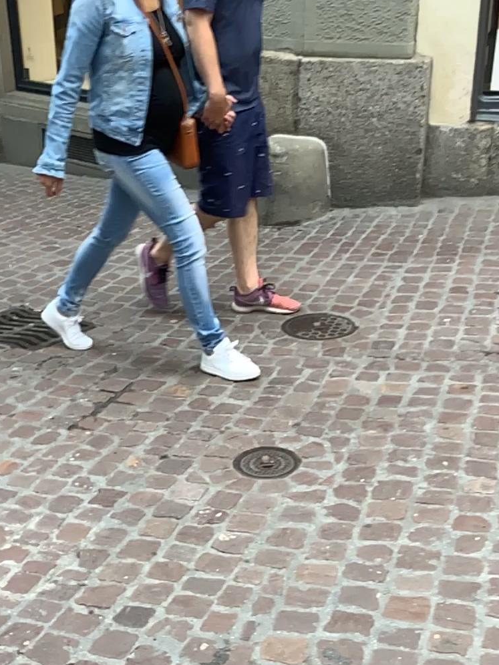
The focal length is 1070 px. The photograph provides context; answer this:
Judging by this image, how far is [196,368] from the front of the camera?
391cm

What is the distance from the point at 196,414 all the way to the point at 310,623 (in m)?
1.24

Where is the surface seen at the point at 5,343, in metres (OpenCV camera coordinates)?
(-0.97, 0.04, 4.25)

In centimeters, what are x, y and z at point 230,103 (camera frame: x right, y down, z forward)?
(-7, -85, 408)

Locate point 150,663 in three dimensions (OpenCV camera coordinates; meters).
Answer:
(-0.21, 0.72, 2.27)

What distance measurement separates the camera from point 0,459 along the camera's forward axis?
3252 mm

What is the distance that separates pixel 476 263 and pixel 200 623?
9.33 ft

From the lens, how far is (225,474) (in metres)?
3.10

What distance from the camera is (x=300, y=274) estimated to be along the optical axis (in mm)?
4832

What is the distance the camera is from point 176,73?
3.84 m

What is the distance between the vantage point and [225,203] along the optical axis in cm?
421

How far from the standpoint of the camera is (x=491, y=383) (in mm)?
3594

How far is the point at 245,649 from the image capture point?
91.0 inches

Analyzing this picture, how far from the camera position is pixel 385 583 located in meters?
2.52
